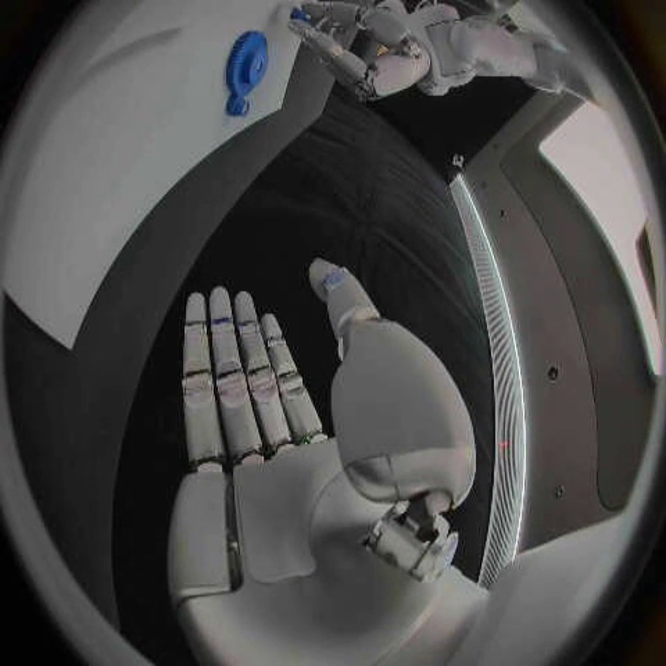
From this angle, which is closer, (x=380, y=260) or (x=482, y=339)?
(x=380, y=260)

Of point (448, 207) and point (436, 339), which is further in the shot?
point (448, 207)

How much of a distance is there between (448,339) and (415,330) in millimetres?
358

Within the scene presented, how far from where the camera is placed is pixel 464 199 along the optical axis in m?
2.145

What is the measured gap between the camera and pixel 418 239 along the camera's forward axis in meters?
1.221

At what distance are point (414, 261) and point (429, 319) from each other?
1.062ft

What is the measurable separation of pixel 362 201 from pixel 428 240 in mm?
645

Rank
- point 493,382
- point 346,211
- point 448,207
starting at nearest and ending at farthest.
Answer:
point 346,211 < point 493,382 < point 448,207

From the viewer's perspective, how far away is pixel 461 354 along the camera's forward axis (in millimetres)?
1096

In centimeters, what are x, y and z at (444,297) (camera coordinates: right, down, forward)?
(83.6, -19.8, 117.2)

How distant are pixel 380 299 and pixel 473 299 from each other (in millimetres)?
1319

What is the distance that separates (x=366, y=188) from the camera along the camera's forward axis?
110.9 cm

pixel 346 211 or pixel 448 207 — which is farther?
pixel 448 207

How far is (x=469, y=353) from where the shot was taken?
1.158 m

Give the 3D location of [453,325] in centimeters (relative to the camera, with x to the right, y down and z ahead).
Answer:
(87.5, -3.8, 113.1)

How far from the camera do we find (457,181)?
91.44 inches

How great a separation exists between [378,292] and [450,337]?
62.7 centimetres

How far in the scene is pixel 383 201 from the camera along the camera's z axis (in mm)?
1153

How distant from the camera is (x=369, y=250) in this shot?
931 mm

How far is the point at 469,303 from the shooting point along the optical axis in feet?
4.556

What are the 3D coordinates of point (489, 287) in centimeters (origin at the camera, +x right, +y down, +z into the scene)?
(177.8, -39.1, 158.0)

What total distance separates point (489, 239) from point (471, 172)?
1.216 metres

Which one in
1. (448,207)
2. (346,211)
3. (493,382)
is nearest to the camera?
(346,211)
